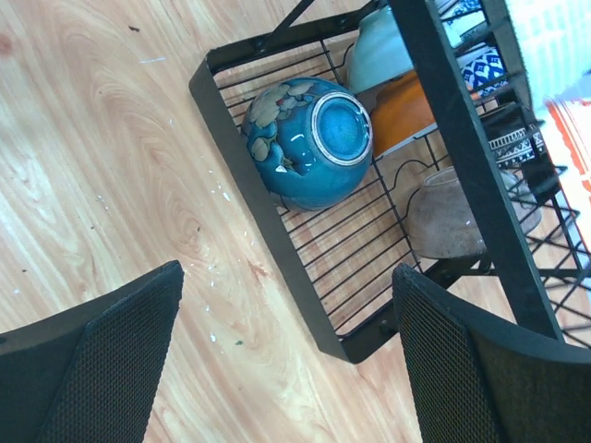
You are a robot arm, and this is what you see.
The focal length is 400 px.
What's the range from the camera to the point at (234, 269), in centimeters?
36.2 centimeters
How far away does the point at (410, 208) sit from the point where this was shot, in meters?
0.416 meters
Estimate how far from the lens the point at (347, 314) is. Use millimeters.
417 millimeters
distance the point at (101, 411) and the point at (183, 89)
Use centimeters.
31.0 centimeters
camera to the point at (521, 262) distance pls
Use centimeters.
17.1 centimeters
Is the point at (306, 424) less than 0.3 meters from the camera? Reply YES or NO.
NO
